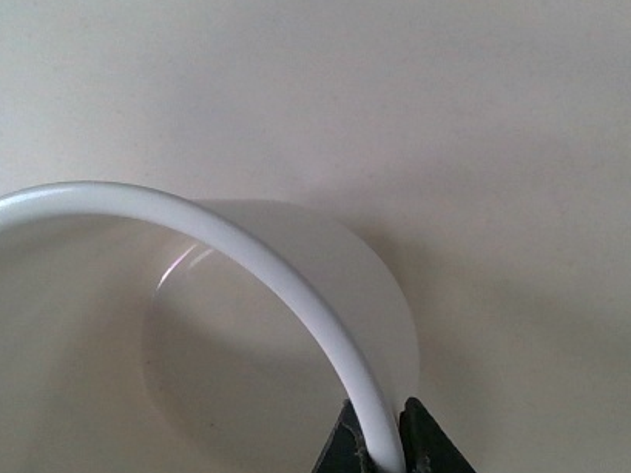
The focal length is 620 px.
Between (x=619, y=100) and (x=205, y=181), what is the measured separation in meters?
0.14

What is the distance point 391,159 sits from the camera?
0.669ft

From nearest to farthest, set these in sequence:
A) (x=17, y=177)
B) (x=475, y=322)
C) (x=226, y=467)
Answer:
(x=226, y=467), (x=475, y=322), (x=17, y=177)

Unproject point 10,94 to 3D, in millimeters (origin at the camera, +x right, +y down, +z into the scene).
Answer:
(-109, -51, 226)

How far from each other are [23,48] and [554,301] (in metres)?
0.20

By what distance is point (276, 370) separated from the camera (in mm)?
177

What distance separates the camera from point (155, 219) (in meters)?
0.08

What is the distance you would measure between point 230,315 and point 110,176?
0.07m

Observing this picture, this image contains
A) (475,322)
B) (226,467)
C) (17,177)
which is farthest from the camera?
(17,177)

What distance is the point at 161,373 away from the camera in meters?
0.18

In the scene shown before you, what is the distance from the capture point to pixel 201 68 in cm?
21.6

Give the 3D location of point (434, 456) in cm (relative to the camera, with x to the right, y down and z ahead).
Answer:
(1.6, 3.0, 8.0)

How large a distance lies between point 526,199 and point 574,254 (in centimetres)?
2.3

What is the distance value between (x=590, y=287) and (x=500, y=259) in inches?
1.15

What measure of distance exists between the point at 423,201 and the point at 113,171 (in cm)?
10.7

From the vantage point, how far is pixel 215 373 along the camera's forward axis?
0.589ft

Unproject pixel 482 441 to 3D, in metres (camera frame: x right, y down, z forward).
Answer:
(0.053, 0.066, 0.190)

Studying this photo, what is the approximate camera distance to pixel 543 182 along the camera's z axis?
0.20 metres

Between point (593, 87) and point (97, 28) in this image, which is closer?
point (593, 87)

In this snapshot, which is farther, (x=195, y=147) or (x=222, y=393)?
(x=195, y=147)

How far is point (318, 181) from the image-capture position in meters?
0.21

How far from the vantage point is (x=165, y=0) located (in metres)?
0.22

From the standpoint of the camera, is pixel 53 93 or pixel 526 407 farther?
pixel 53 93
